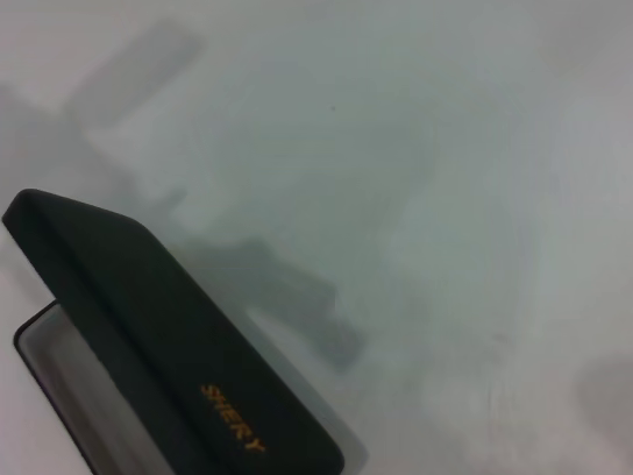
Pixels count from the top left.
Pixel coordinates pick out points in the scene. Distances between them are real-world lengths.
I want to know how far the point at <171, 328> is from the point at <614, 171>.
=> My estimate is 20 centimeters.
If you stretched a string from the point at <66, 419> straight to the point at <538, 29>, how long would it be?
=> roughly 29 centimeters
Tell me how far into the scene the point at <614, 171> sits, measured from the camera.
=> I'd estimate 31 centimeters.
Order the point at <171, 328> and the point at <250, 100> by distance to the camera: which is closest?
=> Going with the point at <171, 328>.
